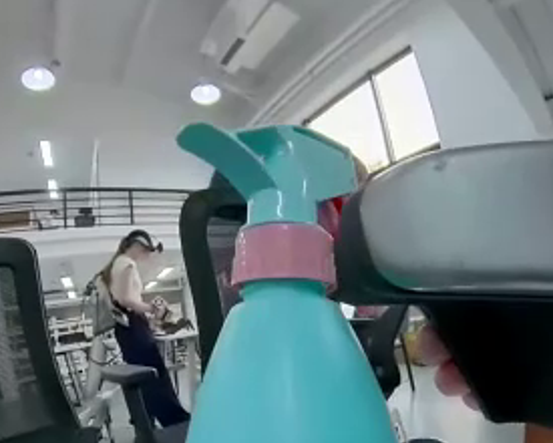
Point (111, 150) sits 5.61m from the camera.
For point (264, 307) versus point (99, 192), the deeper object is point (99, 192).
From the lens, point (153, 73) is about 5.38m away.
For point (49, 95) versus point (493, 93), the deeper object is point (49, 95).
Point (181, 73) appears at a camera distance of 5.51m.
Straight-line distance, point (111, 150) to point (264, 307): 6.46m.
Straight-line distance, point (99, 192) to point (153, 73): 2.30m.
